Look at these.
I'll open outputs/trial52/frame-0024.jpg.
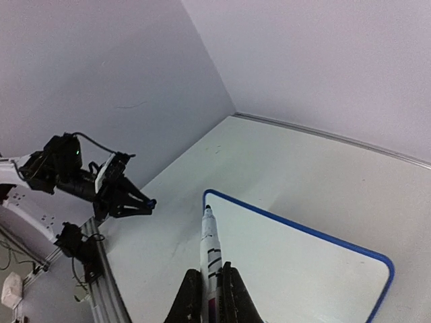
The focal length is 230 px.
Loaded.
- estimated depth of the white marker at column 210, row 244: 104 mm
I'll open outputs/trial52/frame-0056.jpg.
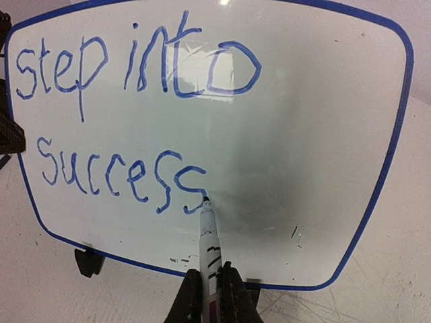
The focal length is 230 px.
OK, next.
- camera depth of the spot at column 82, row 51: 122 mm
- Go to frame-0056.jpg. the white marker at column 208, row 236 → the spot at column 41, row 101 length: 155 mm
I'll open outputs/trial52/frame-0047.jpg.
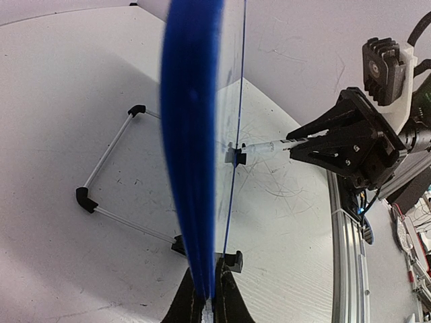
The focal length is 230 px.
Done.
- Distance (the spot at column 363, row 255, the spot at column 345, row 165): 304 mm
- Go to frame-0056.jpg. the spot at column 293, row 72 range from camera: 109 mm
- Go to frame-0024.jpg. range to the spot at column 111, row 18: 623 mm
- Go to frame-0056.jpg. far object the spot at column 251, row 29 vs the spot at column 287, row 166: The spot at column 287, row 166
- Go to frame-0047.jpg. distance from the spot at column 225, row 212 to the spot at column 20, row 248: 216 mm
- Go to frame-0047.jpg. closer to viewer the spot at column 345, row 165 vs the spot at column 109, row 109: The spot at column 345, row 165
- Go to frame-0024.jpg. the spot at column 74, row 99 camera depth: 649 mm
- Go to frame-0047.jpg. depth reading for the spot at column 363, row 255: 362 mm
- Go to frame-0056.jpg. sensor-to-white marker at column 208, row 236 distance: 105 mm
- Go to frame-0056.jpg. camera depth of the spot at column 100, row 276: 202 mm
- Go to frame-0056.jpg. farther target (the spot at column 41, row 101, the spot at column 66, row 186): The spot at column 66, row 186
